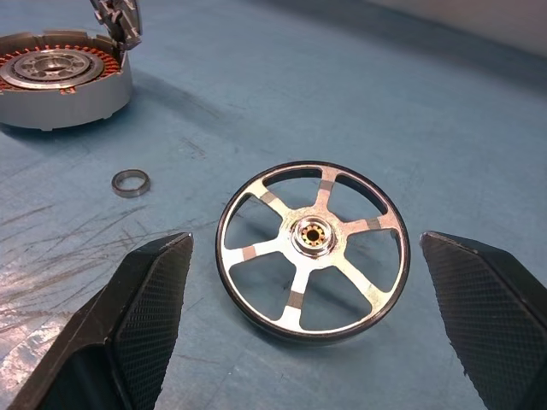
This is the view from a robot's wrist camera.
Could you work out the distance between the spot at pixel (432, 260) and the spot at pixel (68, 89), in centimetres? As the crow flies, the spot at pixel (432, 260) to the spot at pixel (68, 89) is 21.6 centimetres.
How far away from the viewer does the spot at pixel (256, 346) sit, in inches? The spot at pixel (256, 346) appears at a camera distance of 5.4 inches.
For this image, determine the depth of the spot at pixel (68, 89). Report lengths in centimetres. The estimated depth of the spot at pixel (68, 89) from the camera is 20.1 centimetres.
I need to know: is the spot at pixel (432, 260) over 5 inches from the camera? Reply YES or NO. NO.
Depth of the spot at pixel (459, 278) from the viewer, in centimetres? In camera coordinates, the spot at pixel (459, 278) has a depth of 8.2 centimetres.
